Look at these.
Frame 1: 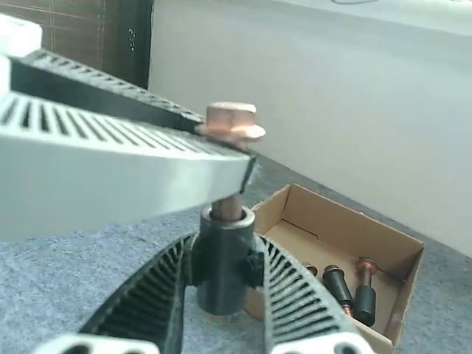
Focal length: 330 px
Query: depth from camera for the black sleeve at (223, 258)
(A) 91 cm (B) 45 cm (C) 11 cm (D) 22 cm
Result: C
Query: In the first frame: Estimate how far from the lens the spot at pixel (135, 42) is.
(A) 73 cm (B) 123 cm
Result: A
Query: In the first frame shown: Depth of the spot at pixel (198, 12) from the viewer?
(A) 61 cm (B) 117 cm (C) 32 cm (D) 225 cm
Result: A
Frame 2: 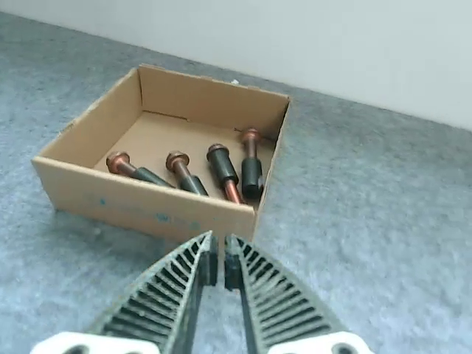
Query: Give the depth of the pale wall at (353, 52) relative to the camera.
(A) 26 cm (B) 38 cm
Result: B
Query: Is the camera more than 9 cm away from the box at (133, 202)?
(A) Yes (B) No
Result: A
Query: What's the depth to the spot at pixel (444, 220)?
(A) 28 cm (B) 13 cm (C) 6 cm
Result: A
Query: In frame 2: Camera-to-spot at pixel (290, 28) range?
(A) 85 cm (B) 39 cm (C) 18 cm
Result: B
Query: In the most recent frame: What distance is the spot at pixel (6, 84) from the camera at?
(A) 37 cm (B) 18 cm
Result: A
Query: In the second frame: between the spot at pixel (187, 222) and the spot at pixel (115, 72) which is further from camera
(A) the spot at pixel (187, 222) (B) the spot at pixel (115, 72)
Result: B
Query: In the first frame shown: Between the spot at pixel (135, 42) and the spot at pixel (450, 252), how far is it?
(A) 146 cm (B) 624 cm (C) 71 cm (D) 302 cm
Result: C
